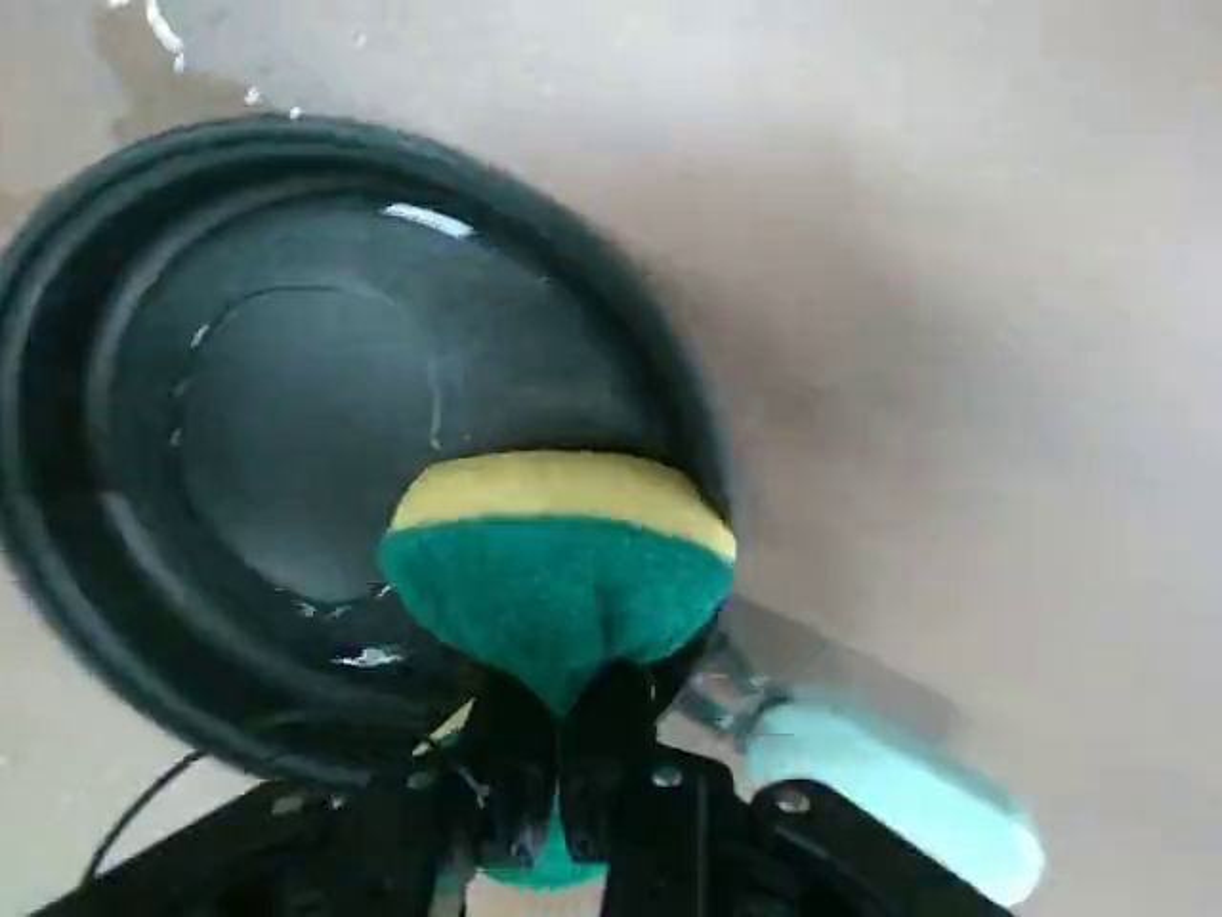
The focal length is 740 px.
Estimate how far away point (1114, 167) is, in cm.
14.0
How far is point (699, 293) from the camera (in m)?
0.157
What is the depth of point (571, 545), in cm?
13.8
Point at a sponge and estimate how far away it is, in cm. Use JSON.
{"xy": [554, 564], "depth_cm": 13.8}
